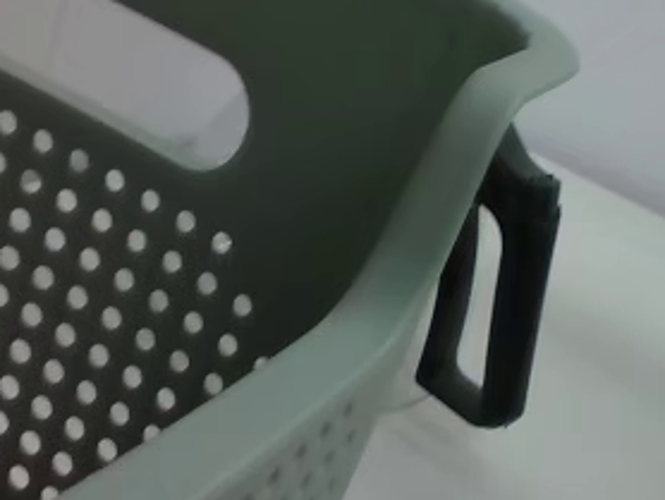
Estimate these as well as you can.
How far away from the viewer does the spot at column 398, row 458 sit?
A. 16.5cm
B. 50.2cm
C. 87.7cm
D. 28.8cm
-> B. 50.2cm
How far back from the lens is the spot at column 273, row 261?
A. 31.6cm
B. 18.4cm
C. 54.3cm
D. 10.7cm
-> A. 31.6cm
distance camera the spot at column 245, row 49
A. 19.2cm
B. 31.0cm
-> B. 31.0cm
